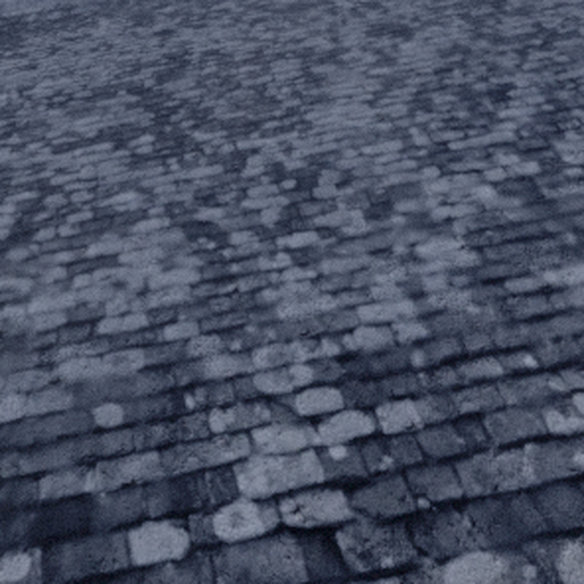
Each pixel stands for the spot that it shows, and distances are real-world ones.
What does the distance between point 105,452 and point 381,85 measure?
16.5 ft

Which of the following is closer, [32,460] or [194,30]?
[32,460]

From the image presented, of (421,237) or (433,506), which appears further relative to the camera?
(421,237)

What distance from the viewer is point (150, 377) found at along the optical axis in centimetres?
451

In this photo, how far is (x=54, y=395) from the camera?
14.3 feet

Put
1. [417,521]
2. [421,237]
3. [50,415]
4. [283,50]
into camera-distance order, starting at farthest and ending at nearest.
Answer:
[283,50] → [421,237] → [50,415] → [417,521]

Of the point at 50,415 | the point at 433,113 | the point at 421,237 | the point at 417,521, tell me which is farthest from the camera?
the point at 433,113

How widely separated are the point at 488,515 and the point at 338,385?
1.27 meters

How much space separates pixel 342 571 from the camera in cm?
362

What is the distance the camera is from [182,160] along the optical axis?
6.33 m

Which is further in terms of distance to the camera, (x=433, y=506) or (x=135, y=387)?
(x=135, y=387)

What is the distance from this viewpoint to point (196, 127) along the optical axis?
266 inches

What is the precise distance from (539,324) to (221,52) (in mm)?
5082

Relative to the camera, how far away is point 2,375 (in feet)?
14.7

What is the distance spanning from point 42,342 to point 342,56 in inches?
195

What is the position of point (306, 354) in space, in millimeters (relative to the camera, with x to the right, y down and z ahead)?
(87, 476, 4700)

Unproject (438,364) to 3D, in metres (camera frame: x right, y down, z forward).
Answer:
(1.03, 0.54, 4.68)

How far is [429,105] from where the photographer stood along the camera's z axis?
6.90m

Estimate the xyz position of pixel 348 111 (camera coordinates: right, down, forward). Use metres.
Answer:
(0.53, -1.83, 6.87)

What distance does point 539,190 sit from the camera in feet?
19.6

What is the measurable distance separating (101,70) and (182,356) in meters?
4.66

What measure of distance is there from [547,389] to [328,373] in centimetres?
148

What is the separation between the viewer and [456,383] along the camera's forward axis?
4.57 metres
